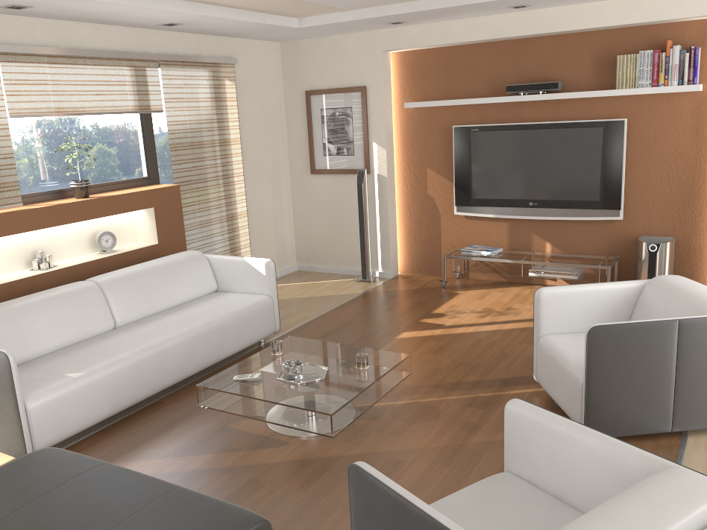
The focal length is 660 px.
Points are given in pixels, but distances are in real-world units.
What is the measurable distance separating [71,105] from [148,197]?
0.96 meters

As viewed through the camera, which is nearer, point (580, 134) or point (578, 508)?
point (578, 508)

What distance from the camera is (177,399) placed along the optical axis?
4.25 m

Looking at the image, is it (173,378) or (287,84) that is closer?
(173,378)

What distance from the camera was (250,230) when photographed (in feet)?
22.6

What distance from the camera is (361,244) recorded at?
6879 millimetres

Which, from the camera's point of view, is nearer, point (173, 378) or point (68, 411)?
point (68, 411)

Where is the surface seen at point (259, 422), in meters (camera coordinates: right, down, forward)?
(-0.55, 0.92, 3.86)

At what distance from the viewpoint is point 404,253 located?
7.19m

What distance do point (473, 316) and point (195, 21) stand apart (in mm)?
3311

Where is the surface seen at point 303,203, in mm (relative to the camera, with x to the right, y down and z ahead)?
(-556, -693, 7416)

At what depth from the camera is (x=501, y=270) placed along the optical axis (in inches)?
252

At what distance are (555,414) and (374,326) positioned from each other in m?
3.21

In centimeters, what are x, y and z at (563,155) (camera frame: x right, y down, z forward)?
(191, -100, 604)

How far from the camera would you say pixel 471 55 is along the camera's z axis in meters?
6.36

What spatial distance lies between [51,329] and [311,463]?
1957 mm

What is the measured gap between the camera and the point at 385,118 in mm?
6691

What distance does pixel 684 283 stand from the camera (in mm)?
3702

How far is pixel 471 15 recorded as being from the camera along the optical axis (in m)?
5.87

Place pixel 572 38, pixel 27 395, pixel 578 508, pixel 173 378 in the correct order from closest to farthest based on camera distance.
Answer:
1. pixel 578 508
2. pixel 27 395
3. pixel 173 378
4. pixel 572 38

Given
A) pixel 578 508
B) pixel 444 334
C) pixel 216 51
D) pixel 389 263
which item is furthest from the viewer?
pixel 389 263

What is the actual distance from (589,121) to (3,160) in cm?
472

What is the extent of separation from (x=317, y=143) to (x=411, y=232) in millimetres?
1399
